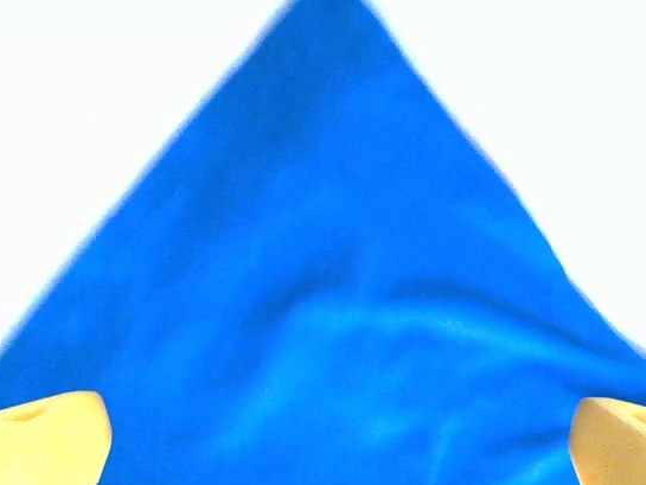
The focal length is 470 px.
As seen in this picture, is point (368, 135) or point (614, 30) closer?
point (368, 135)

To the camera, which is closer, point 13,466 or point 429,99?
point 13,466

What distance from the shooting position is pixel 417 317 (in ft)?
0.767

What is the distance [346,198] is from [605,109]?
18.0cm

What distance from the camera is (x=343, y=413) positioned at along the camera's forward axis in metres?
0.223

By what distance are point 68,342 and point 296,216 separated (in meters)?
0.102

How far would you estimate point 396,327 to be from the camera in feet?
0.754

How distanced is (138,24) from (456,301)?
0.190 meters

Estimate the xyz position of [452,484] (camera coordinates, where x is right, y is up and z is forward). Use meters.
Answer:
(0.072, -0.134, 0.253)

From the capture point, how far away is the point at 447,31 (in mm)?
227

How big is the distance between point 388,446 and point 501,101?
18.9cm

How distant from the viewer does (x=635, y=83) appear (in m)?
0.282

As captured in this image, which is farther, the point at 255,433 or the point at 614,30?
the point at 614,30

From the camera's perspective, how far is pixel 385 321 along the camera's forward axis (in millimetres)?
227

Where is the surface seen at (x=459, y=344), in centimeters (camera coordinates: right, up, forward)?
(7.3, -5.4, 24.5)

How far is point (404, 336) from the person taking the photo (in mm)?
232

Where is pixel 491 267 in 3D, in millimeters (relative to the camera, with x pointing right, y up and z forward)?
(90, -13, 246)

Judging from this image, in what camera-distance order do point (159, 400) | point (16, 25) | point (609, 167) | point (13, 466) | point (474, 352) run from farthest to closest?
point (609, 167), point (474, 352), point (159, 400), point (16, 25), point (13, 466)

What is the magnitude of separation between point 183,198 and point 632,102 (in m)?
0.273

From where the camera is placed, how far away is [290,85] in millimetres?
199

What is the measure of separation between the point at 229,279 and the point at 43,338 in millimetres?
71

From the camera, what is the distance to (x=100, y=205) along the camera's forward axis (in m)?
0.177

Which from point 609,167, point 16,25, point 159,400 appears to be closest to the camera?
point 16,25
